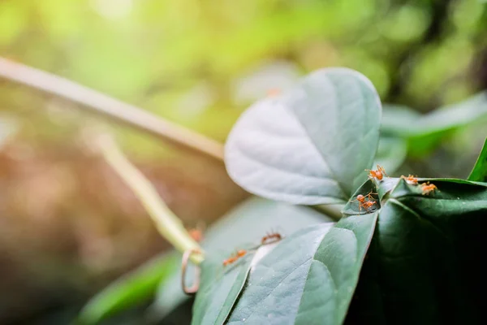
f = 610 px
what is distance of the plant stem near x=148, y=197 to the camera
27.5 cm
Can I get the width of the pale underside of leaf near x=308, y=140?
5.3 cm
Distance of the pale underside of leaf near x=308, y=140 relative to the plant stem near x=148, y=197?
10.4 cm
